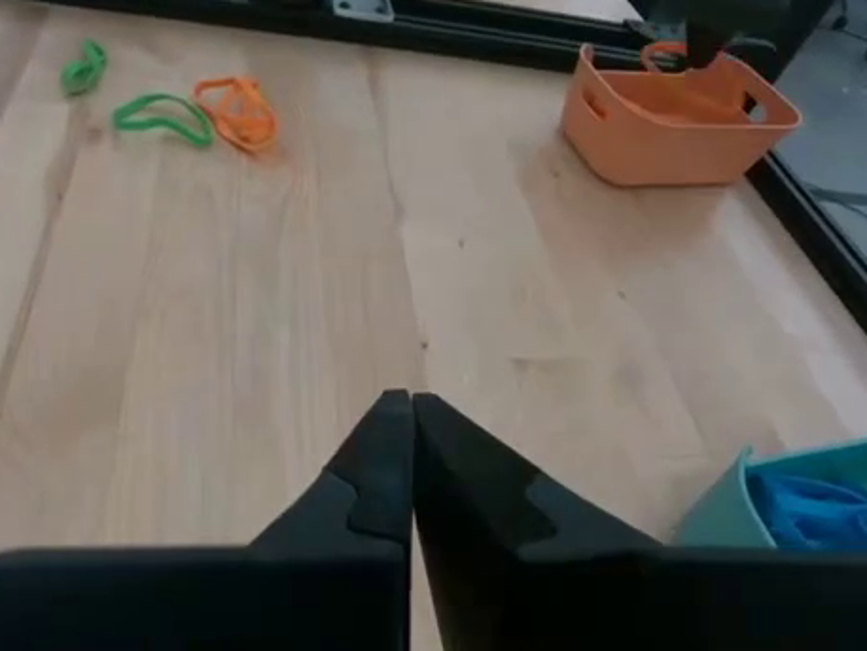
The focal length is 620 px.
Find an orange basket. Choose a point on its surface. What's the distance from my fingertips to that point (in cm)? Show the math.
Where the fingertips would meet: at (416, 417), depth ≈ 10.9 cm
Orange basket: at (661, 129), depth ≈ 39.3 cm
Forward = object depth - fingertip depth = 39.3 - 10.9 = 28.4 cm
Right of the fingertips ≈ 18.6 cm
Down from the fingertips ≈ -13.7 cm
Straight-line distance = √(forward² + right² + down²) = √(28.4² + 18.6² + (-13.7)²) = 36.6 cm
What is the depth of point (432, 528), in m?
0.086
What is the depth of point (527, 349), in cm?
32.5
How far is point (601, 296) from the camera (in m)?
0.362
